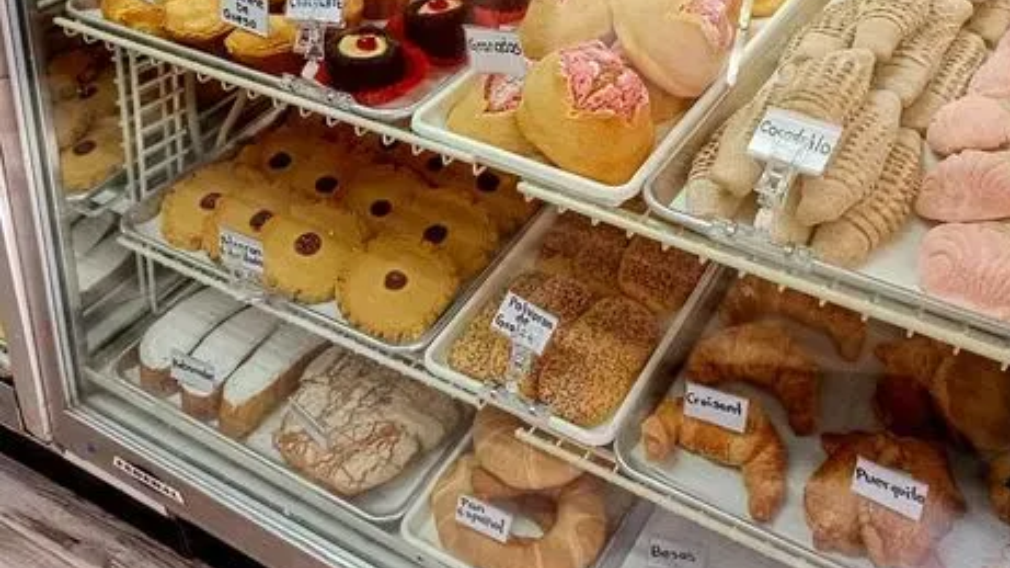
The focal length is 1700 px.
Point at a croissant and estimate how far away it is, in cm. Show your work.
Pixel: (726, 450)
Endpoints: (649, 417), (785, 479)
Apparent size = √((785 - 649)² + (479 - 417)²) = 149 px
Real size ≈ 14.3 cm
Distance from the camera = focal length × real size / apparent size = 1700 × 14.3 / 149 = 163.2 cm
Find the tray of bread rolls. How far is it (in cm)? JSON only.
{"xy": [616, 73], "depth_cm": 157.0}
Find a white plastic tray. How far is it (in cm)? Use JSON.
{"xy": [809, 455], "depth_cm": 164.9}
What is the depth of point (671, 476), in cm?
162.8
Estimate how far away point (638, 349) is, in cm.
169.4
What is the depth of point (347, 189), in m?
1.92
